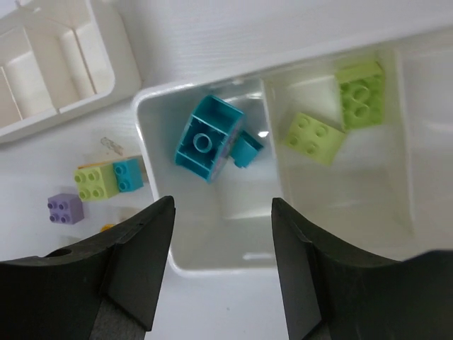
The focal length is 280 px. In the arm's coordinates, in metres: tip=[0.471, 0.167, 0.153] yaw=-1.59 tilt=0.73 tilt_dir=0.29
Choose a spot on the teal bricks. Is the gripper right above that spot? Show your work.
Teal bricks: at (209, 138)
Where the gripper would land: (262, 165)
Gap right in the picture: about -0.027 m
Gap up in the picture: about 0.030 m
Picture right, in the arm's axes = (cos(yaw), sin(yaw)) = (cos(-1.59), sin(-1.59)) = (-0.019, -1.000)
Picture up, in the arm's axes = (-sin(yaw), cos(yaw)) = (1.000, -0.019)
Move = gap right * picture right + gap up * picture up = -0.027 * (-0.019, -1.000) + 0.030 * (1.000, -0.019) = (0.031, 0.026) m
New position = tip + move = (0.471, 0.167) + (0.031, 0.026) = (0.502, 0.193) m
Length of the move = sqrt(0.031^2 + 0.026^2) = 0.040 m
Lined up (within 0.02 m)? 0.040 >= 0.02, so no
